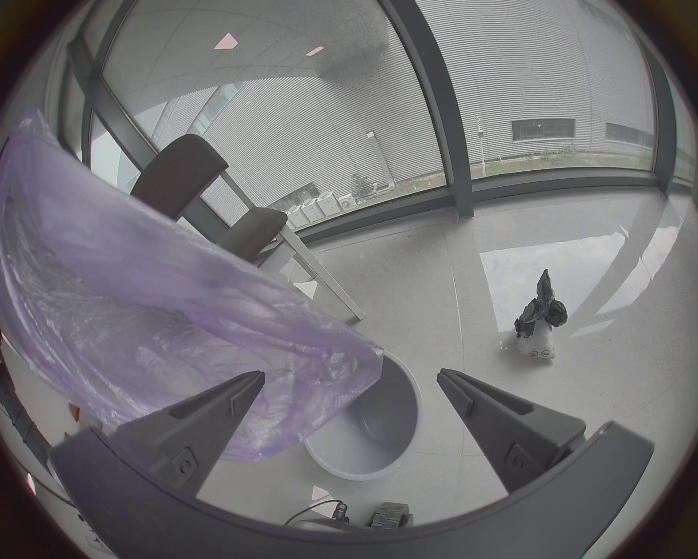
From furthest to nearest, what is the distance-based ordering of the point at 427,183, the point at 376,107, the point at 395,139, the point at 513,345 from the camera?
the point at 427,183
the point at 395,139
the point at 376,107
the point at 513,345

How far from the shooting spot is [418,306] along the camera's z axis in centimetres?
58.1

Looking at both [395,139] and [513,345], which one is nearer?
[513,345]

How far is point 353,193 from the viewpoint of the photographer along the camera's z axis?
0.896 m

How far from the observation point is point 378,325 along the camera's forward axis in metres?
0.610

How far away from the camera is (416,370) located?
47.6 centimetres

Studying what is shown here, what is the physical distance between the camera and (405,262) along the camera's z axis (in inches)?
27.81

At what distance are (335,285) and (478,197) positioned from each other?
2.316 feet

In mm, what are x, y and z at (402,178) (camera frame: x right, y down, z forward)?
(247, -461, 782)

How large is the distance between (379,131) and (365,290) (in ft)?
2.097

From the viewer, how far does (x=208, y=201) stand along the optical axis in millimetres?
1070

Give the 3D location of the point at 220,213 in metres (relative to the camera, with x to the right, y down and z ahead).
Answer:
(-0.907, -0.476, 1.149)

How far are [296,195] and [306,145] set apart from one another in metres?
0.291

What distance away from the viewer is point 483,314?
46.4 centimetres

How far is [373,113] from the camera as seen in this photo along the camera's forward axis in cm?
57.5

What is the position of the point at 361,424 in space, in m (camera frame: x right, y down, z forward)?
(0.036, 0.384, 0.431)

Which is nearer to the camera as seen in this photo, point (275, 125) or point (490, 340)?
point (490, 340)

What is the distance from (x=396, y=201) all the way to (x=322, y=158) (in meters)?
0.401

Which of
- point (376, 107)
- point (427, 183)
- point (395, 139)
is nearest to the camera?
point (376, 107)

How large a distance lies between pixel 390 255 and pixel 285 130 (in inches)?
28.26

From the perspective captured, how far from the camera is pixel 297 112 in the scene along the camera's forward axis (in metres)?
0.602

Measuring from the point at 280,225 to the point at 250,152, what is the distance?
75.1 centimetres

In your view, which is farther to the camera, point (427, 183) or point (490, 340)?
point (427, 183)
